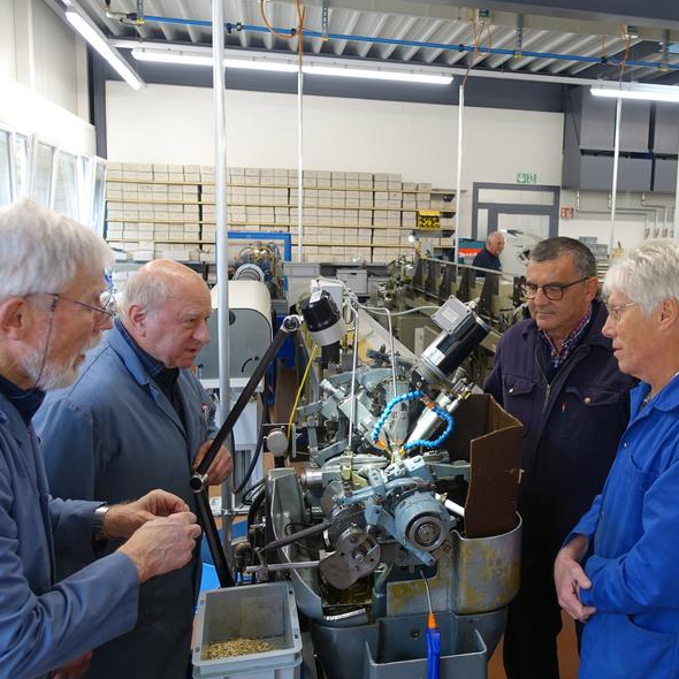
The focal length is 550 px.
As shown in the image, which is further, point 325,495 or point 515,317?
point 515,317

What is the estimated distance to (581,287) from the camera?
63.6 inches

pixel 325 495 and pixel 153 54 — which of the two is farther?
pixel 153 54

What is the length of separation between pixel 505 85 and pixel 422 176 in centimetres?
188

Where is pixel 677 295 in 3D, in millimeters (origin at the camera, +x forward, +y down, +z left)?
(1069, -87, -662)

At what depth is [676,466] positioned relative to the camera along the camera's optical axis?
0.97 meters

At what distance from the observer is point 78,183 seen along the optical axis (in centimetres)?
686

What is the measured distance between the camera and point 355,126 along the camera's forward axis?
809 cm

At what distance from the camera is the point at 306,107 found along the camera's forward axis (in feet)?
25.9

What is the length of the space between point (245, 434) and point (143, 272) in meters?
1.48

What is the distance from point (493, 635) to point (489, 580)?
0.55 ft

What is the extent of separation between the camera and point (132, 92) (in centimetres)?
765

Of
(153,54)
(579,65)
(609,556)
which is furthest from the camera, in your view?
(579,65)

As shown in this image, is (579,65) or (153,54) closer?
(153,54)

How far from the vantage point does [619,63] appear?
22.2 ft

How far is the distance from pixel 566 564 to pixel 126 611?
0.93 meters

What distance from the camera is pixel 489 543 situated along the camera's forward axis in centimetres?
116

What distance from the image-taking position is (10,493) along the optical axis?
2.75 feet

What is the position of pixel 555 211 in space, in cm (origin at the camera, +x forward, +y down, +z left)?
(860, -202, -340)

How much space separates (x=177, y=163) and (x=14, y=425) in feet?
24.6

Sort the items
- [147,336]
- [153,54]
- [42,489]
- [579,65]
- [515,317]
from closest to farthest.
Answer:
[42,489]
[147,336]
[515,317]
[153,54]
[579,65]

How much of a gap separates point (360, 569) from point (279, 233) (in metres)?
6.44

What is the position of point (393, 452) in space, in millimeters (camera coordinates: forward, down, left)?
(1341, 274, -130)
